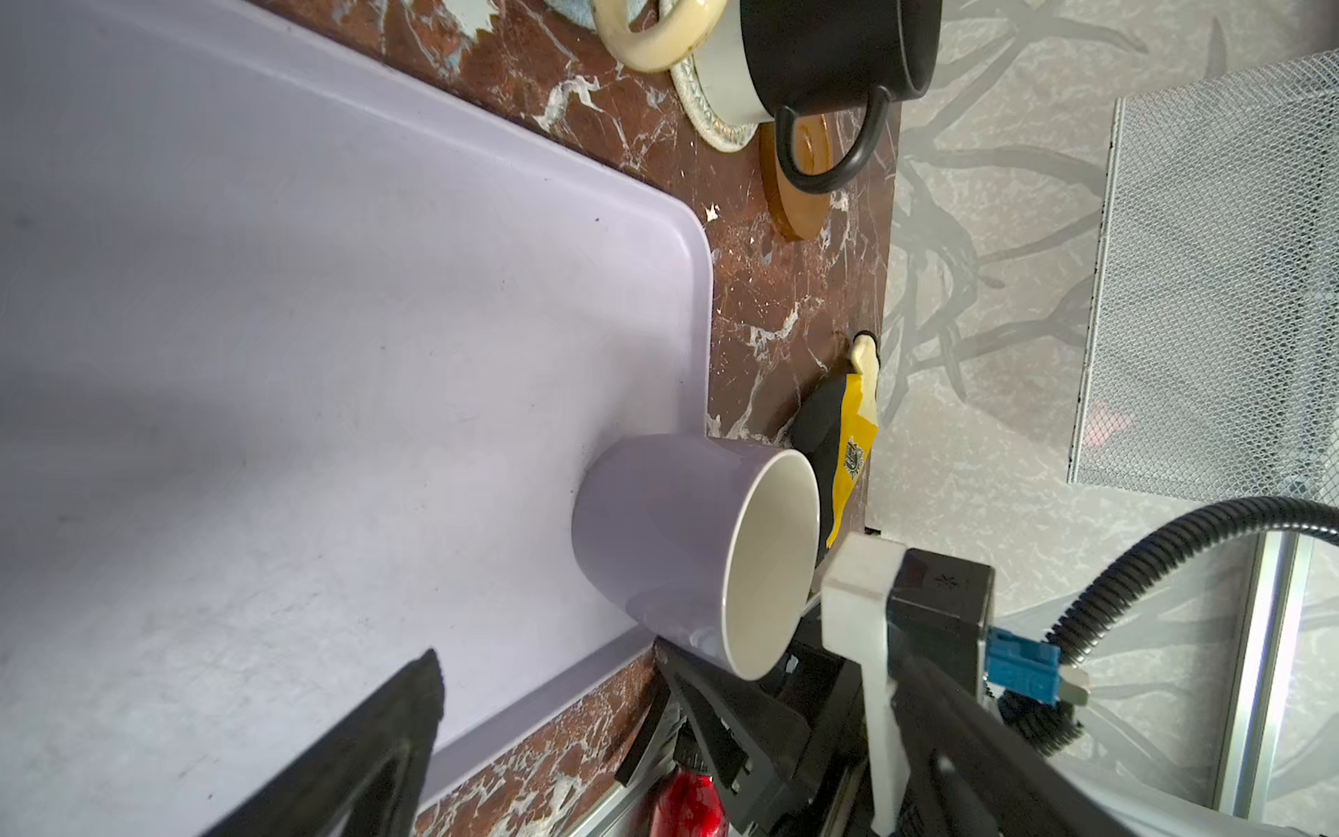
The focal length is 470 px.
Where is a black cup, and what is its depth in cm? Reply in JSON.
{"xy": [834, 54], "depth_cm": 20.9}
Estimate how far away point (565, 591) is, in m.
0.219
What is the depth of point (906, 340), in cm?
66.1
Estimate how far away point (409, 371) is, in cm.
15.6
